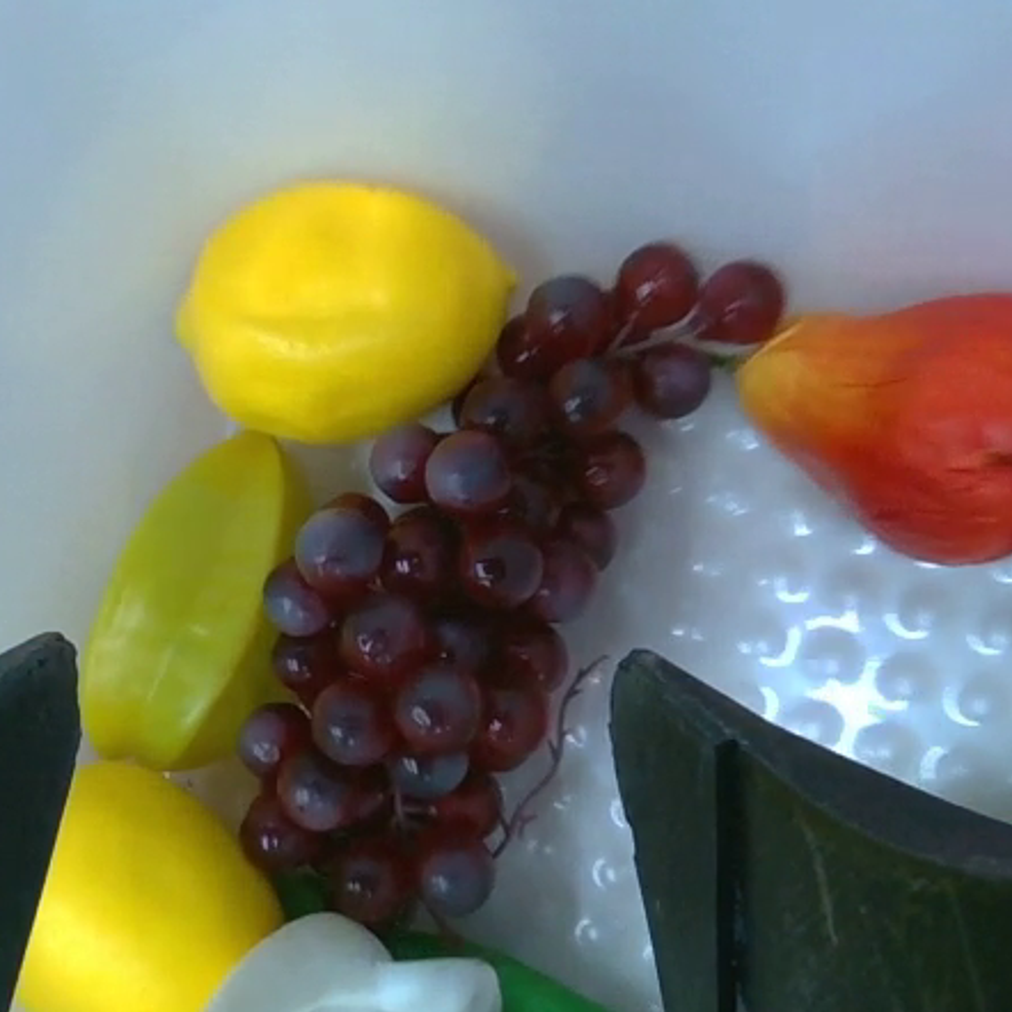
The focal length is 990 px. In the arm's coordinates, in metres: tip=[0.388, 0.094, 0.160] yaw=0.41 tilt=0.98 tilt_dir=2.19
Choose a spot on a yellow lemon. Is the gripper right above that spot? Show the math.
Yellow lemon: at (340, 314)
Spot straight below the gripper: (467, 647)
Offset right in the picture ≈ -0.027 m
Offset up in the picture ≈ 0.078 m
Picture right, in the arm's axes = (cos(yaw), sin(yaw)) = (cos(0.41), sin(0.41)) = (0.917, 0.399)
Picture up, in the arm's axes = (-sin(yaw), cos(yaw)) = (-0.399, 0.917)
Move = offset right × picture right + offset up × picture up = -0.027 × (0.917, 0.399) + 0.078 × (-0.399, 0.917) = (-0.056, 0.061) m
New position = tip + move = (0.388, 0.094) + (-0.056, 0.061) = (0.332, 0.155) m
Distance to move = √((-0.056)² + 0.061²) = 0.083 m
Lined up (within 0.02 m)? 0.083 ≥ 0.02, so no
